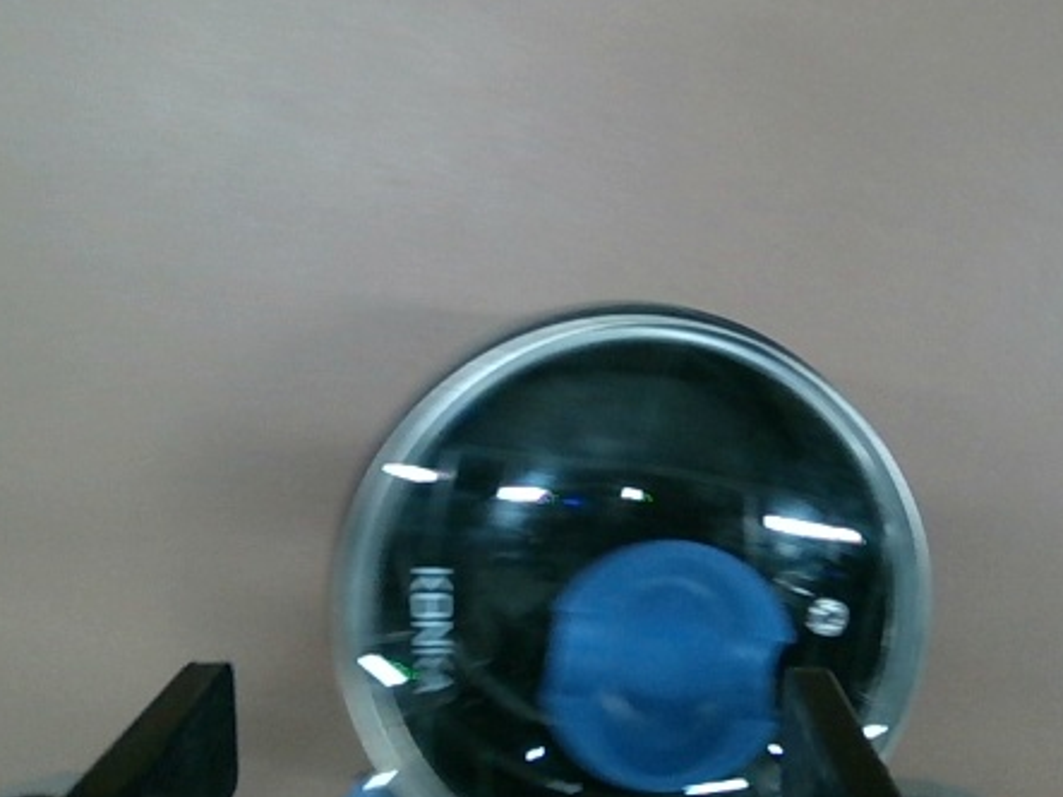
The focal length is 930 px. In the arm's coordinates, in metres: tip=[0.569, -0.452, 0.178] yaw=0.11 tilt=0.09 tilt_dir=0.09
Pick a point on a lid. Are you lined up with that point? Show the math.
Lid: pixel (629, 517)
Spot straight below the gripper: (501, 508)
Error right in the image ≈ 0.038 m
Error up in the image ≈ -0.003 m
Image right, in the arm's axes = (cos(yaw), sin(yaw)) = (cos(0.11), sin(0.11)) = (0.994, 0.110)
Image up, in the arm's axes = (-sin(yaw), cos(yaw)) = (-0.110, 0.994)
Move = error right × image right + error up × image up = 0.038 × (0.994, 0.110) + (-0.003) × (-0.110, 0.994) = (0.038, 0.001) m
Target = tip + move = (0.569, -0.452) + (0.038, 0.001) = (0.607, -0.451) m
Distance to move = √(0.038² + 0.001²) = 0.038 m
Lined up (within 0.02 m)? 0.038 ≥ 0.02, so no
